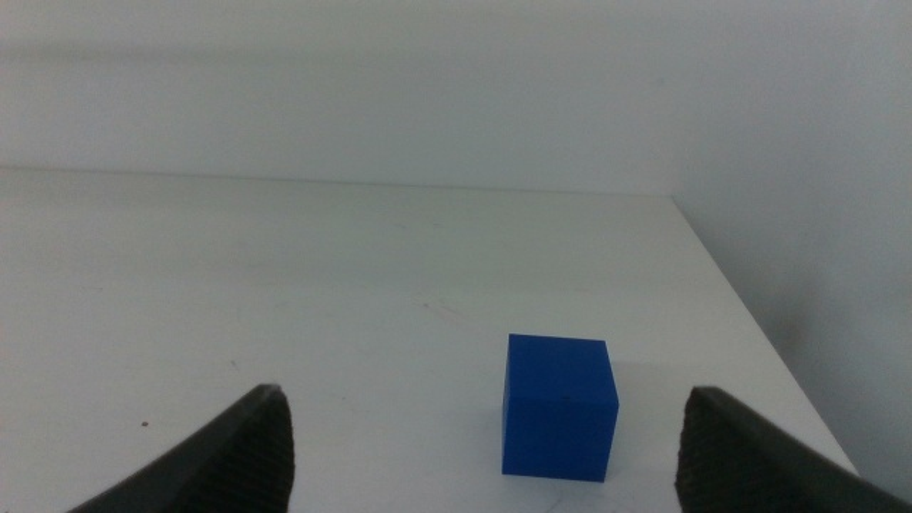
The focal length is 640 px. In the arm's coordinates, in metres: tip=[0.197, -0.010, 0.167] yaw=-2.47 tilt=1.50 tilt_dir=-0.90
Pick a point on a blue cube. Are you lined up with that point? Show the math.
Blue cube: pixel (560, 406)
Going straight down, the gripper lands: below the image
Gap right in the image ≈ 0.043 m
Gap up in the image ≈ 0.141 m
Image right, in the arm's axes = (cos(yaw), sin(yaw)) = (cos(-2.47), sin(-2.47)) = (-0.783, -0.622)
Image up, in the arm's axes = (-sin(yaw), cos(yaw)) = (0.622, -0.783)
Move = gap right × image right + gap up × image up = 0.043 × (-0.783, -0.622) + 0.141 × (0.622, -0.783) = (0.054, -0.137) m
Target = tip + move = (0.197, -0.010) + (0.054, -0.137) = (0.251, -0.147) m
Length of the move = √(0.054² + (-0.137)²) = 0.147 m
Lined up (within 0.02 m)? 0.147 ≥ 0.02, so no
